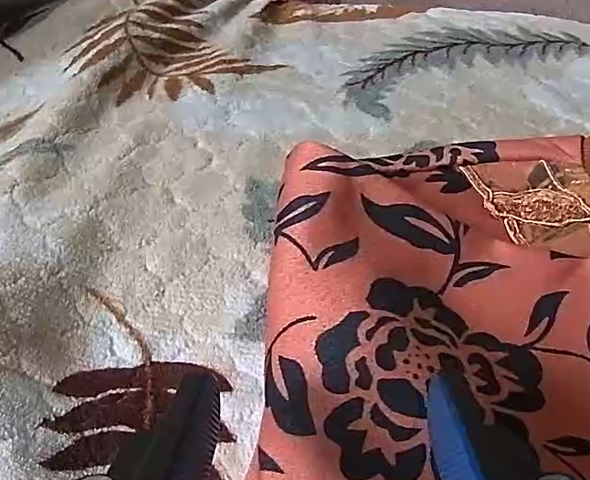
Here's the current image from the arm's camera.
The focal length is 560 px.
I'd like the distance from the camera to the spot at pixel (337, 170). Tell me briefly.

21.2 cm from the camera.

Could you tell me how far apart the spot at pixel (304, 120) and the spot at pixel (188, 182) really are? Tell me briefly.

It's about 7.6 cm.

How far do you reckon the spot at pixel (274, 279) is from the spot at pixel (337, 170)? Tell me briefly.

Just about 5.3 cm.

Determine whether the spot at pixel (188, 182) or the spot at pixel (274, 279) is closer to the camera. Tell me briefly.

the spot at pixel (274, 279)

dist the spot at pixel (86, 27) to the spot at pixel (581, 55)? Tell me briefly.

Approximately 35.7 cm.

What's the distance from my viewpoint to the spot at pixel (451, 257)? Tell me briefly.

Around 19.9 cm.

